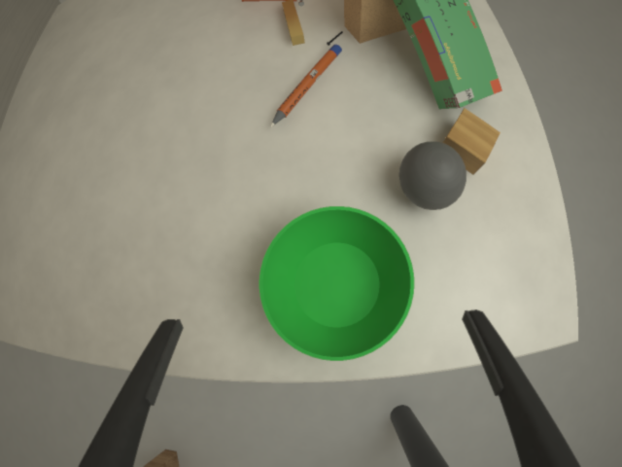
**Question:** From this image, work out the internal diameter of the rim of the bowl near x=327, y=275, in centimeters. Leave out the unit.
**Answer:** 10.4

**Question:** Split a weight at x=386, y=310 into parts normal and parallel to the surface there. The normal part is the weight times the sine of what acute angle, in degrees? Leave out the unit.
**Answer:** 28

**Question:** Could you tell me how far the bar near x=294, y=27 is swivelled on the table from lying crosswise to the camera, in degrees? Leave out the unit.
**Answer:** 79

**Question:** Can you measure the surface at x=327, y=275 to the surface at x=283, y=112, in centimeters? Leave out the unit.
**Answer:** 15.8

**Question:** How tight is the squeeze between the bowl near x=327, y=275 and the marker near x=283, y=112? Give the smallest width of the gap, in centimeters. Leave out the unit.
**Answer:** 11.0

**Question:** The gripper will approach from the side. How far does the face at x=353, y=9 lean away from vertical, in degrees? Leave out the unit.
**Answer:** 0

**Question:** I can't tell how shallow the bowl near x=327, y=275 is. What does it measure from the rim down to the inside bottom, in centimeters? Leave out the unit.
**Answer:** 3.8

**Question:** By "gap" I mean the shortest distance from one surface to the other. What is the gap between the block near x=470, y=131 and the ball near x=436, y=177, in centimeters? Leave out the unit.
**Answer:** 1.2

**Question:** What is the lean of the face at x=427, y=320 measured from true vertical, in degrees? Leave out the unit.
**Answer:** 90

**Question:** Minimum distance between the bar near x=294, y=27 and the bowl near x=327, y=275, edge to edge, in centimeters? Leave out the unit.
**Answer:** 21.3

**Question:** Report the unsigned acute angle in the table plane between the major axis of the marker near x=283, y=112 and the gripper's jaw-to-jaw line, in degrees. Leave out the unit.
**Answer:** 55

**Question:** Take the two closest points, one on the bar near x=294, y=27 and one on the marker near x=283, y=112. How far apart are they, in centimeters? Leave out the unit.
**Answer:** 3.3

